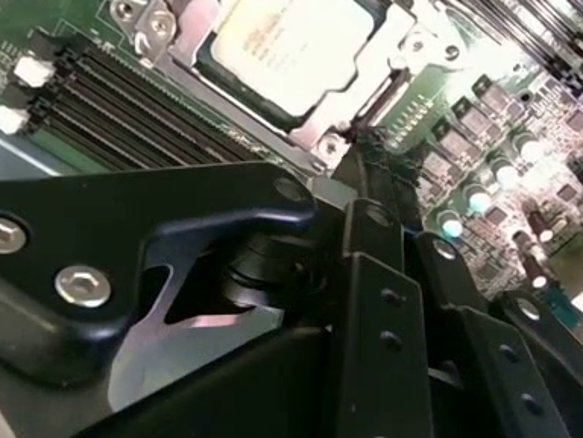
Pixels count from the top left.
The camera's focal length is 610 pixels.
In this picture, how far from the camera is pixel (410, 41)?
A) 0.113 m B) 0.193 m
B)
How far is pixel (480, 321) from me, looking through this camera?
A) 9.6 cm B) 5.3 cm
A)
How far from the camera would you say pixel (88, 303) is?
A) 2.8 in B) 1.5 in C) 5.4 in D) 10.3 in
A)
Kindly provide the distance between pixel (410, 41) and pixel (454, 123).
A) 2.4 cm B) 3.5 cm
B)
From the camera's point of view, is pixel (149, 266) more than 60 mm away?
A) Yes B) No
A)
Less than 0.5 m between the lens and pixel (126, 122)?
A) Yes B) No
A)
